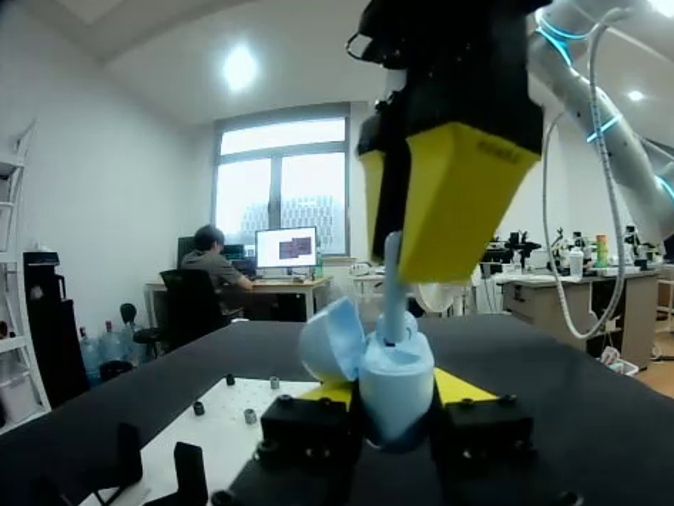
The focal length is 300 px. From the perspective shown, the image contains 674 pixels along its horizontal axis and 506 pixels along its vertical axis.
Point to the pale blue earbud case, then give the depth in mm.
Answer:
[396,388], 77 mm

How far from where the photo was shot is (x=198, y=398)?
29.1 cm

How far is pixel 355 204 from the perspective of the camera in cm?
290.8

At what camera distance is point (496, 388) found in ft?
0.891

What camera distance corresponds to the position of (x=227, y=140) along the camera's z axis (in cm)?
322.8

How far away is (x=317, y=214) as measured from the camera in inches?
118.50

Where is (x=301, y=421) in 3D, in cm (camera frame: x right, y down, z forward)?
(-1.1, 4.1, 6.6)

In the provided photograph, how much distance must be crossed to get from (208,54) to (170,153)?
1214 millimetres

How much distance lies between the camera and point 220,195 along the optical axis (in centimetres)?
321.8

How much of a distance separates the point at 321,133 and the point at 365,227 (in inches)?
44.45

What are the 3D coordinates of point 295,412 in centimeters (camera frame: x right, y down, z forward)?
(-1.2, 4.1, 7.0)

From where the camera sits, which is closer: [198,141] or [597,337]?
[597,337]

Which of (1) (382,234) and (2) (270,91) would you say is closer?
(1) (382,234)

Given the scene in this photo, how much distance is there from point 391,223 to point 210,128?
375.1 centimetres

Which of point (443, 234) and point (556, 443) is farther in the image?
point (556, 443)

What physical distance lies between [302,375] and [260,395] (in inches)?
3.21

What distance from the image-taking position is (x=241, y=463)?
6.86 inches

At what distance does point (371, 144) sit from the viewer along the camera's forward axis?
8.9 cm
